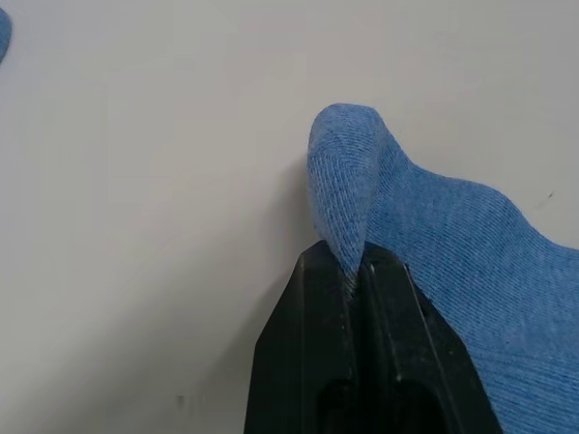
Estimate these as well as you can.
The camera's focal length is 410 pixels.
Which is at less depth: the point at [296, 228] or the point at [545, 415]? -> The point at [545, 415]
So how far away from us is the point at [131, 289] in this picture, in cm? -> 10.8 centimetres
what's the real distance the point at [296, 228] to the point at [474, 241]
In cm, please. -> 4.7 centimetres
Could you estimate how far the point at [538, 322] is from the camera, in cm? -> 9.5 centimetres
Tell me the distance between the point at [381, 367] and the point at [131, 289]. In cm, please. -> 7.2 centimetres
